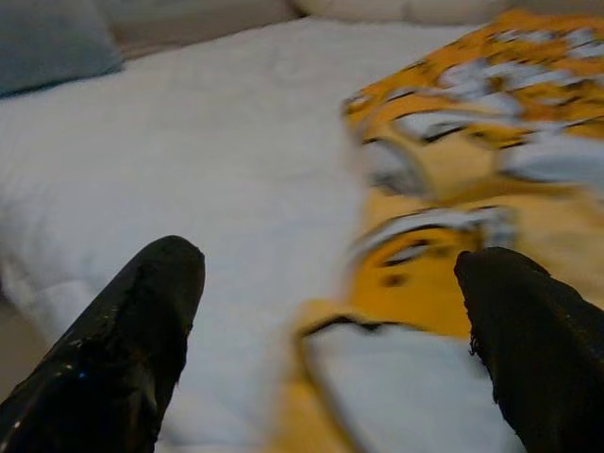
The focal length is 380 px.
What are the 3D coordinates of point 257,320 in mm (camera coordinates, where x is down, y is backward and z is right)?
(73, -291, -35)

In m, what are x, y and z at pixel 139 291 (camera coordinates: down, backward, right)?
(0.012, -0.071, -0.031)

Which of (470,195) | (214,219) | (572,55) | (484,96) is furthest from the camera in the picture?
(572,55)

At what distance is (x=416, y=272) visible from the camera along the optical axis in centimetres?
25.5

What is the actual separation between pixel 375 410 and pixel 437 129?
0.264 m

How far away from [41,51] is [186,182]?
0.690 metres

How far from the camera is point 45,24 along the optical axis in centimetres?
86.1

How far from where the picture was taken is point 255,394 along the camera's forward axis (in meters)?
0.246

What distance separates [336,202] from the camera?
403 millimetres

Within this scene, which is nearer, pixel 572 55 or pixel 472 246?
pixel 472 246

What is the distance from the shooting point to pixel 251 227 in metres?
0.385

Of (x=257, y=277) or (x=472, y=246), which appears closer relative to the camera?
(x=472, y=246)

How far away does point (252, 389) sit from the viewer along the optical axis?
24.9 centimetres

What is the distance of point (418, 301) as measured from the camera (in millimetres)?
240

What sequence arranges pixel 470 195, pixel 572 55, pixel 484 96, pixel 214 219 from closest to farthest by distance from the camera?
pixel 470 195 < pixel 214 219 < pixel 484 96 < pixel 572 55

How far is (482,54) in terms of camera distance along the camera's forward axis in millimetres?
767

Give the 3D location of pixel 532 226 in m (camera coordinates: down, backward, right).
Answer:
(0.002, -0.267, 0.161)

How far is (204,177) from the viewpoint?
481mm

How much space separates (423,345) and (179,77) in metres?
0.841

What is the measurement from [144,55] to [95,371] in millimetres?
1198

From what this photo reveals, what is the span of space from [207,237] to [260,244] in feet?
0.197

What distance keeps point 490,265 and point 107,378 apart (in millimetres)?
83

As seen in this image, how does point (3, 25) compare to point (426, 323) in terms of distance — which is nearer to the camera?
point (426, 323)
